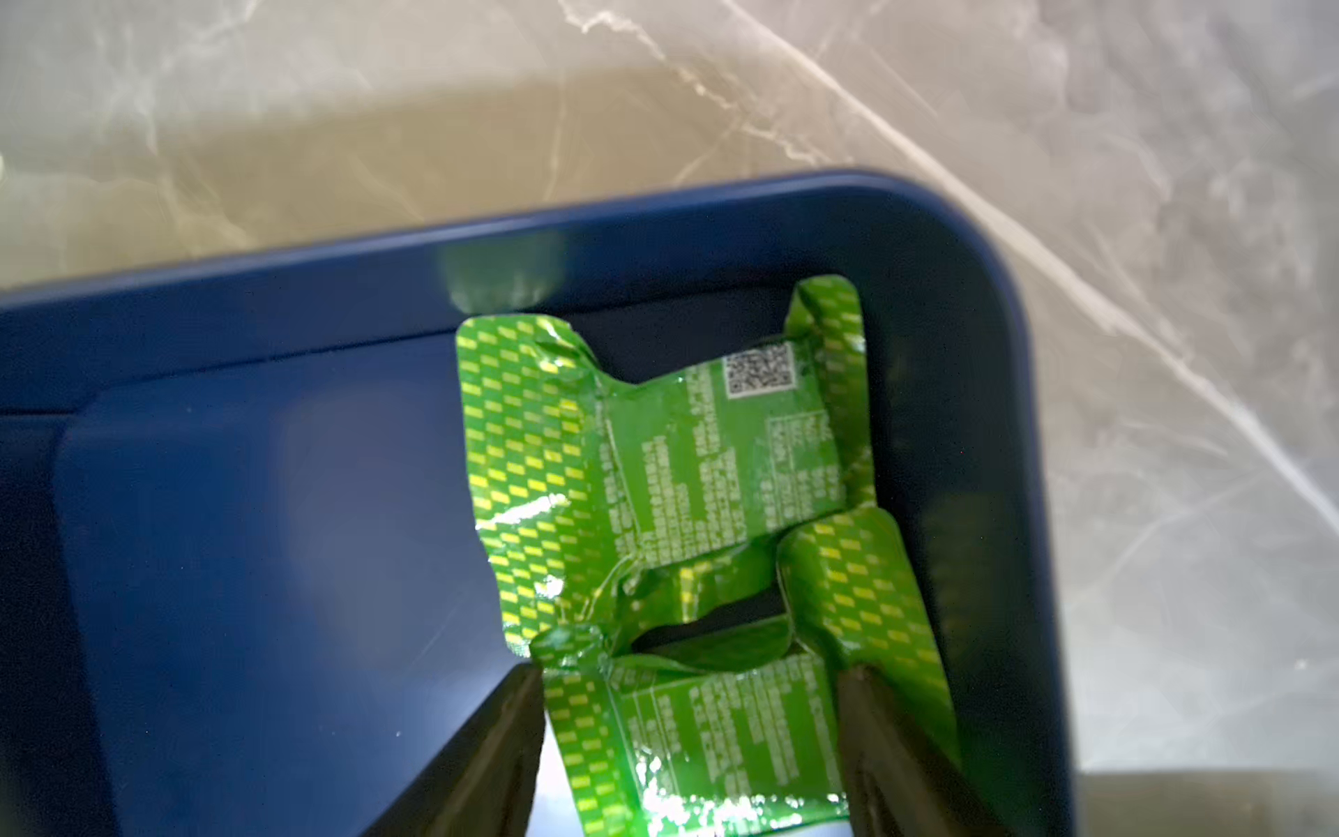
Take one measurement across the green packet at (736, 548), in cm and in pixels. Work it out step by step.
Physical size ≈ 7.6 cm
Edges: (501, 603), (887, 514)
Apparent size = sqrt((887 - 501)^2 + (603 - 514)^2) = 396 px
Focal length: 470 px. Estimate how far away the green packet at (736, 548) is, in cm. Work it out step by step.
Distance = focal length * physical size / apparent size = 470 * 7.6 / 396 = 9.0 cm
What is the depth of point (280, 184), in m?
0.104
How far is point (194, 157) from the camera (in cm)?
10.3
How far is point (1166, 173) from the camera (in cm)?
10.6
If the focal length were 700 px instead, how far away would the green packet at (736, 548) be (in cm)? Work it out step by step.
Distance = focal length * physical size / apparent size = 700 * 7.6 / 396 = 13.4 cm
